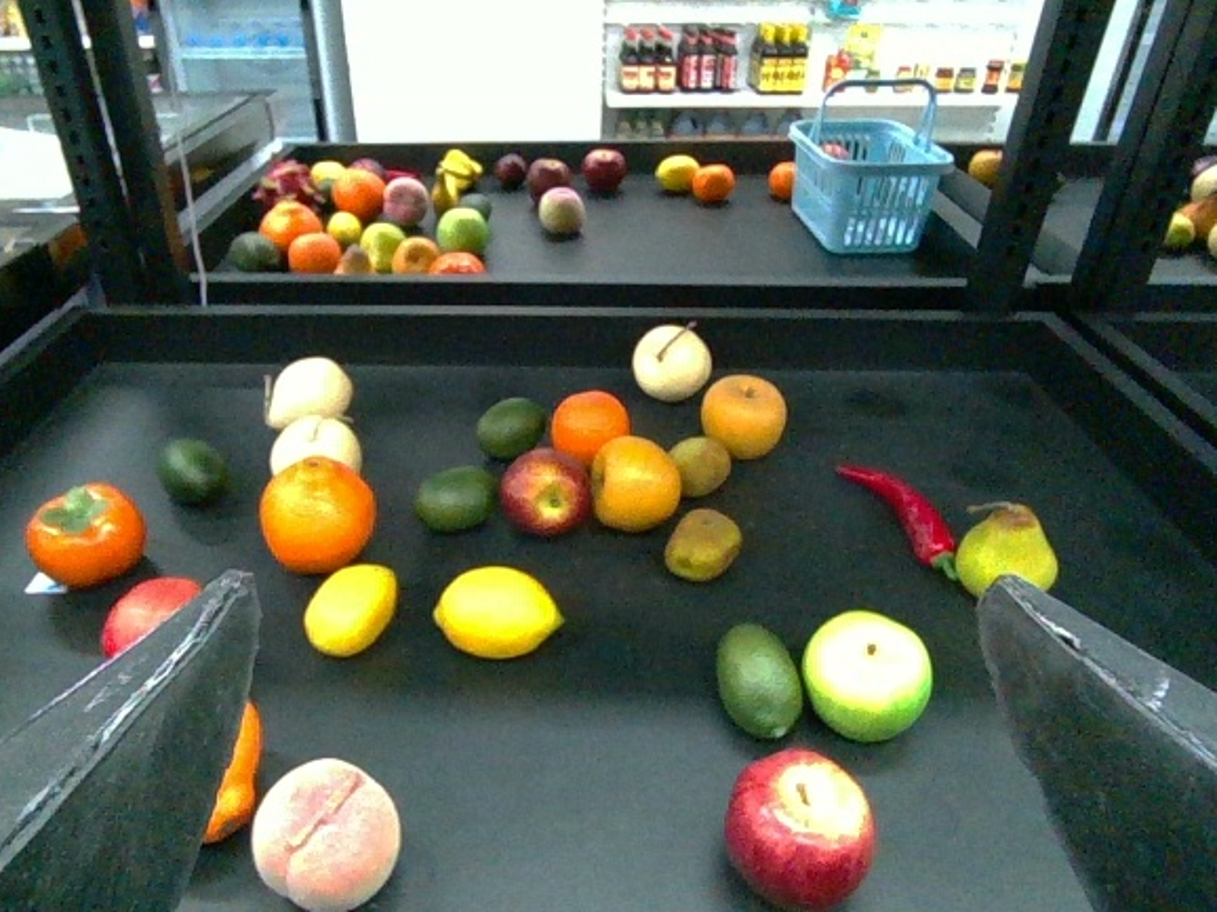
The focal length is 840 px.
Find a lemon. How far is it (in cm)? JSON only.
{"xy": [497, 611], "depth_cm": 62.5}
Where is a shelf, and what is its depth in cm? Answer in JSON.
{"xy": [586, 807], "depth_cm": 53.5}
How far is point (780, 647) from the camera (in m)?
0.602
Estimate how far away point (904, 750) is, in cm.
55.9
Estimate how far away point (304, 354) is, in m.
1.048
